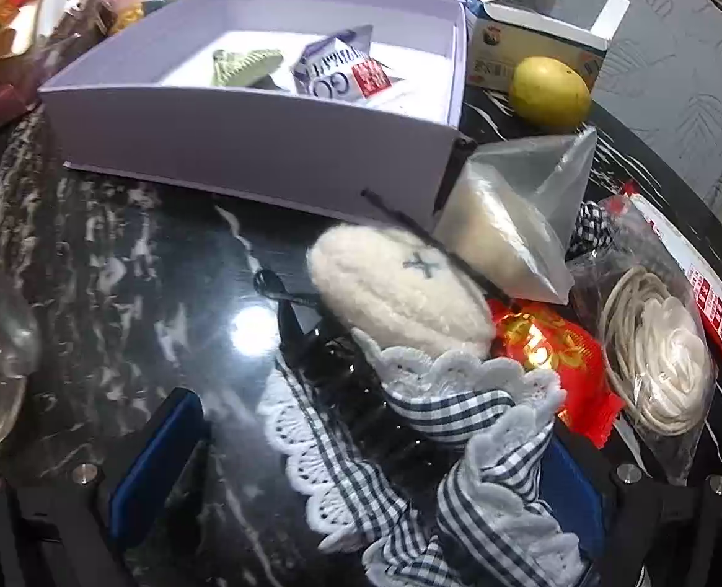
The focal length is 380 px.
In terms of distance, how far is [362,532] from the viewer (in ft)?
0.314

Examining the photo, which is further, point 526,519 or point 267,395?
point 267,395

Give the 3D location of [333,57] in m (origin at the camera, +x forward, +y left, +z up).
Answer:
(0.158, 0.013, 0.113)

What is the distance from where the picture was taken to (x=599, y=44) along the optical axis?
0.674 ft

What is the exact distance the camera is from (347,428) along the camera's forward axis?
0.115 metres

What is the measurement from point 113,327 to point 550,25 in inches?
12.87

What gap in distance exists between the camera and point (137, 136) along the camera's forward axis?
0.148 meters

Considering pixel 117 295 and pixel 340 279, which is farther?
pixel 117 295

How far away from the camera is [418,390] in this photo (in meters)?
0.088

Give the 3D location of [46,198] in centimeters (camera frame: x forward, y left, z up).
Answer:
(16.2, 18.6, 5.5)

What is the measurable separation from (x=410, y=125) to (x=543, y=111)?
0.473 feet

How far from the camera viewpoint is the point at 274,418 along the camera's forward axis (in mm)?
120

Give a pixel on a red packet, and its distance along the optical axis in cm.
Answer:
(547,353), 10.7 cm

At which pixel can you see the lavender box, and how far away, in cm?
(256, 142), 14.1 cm

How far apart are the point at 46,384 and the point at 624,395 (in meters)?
0.232

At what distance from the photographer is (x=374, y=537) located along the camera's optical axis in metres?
0.095

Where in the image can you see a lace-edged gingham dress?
[454, 459]

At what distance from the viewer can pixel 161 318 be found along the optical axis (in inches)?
5.27

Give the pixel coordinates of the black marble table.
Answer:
(107, 248)

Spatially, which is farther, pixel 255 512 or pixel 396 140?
pixel 396 140

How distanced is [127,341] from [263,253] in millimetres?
67

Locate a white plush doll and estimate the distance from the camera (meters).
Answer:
(398,291), 0.100 meters
